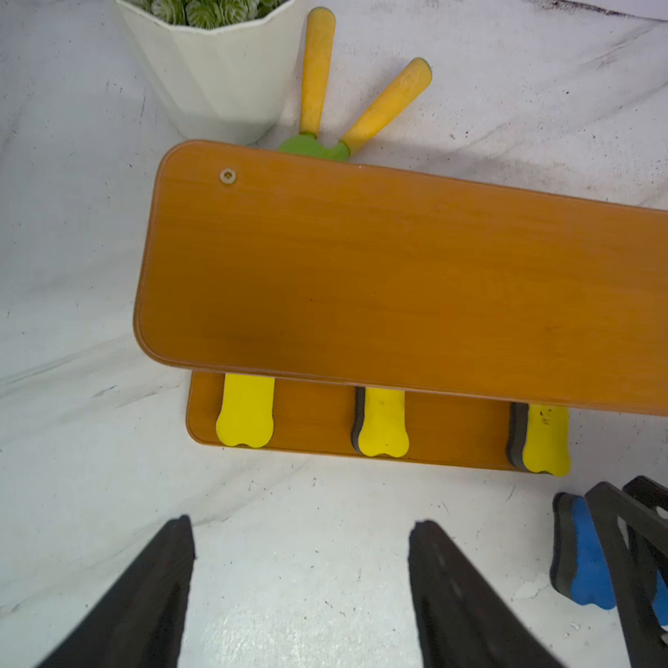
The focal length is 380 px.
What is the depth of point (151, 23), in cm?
20.6
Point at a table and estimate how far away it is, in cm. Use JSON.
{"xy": [12, 347], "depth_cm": 28.1}
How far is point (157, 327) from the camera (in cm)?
15.3
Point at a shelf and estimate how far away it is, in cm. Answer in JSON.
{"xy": [446, 277], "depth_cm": 17.1}
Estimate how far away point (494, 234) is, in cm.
17.7
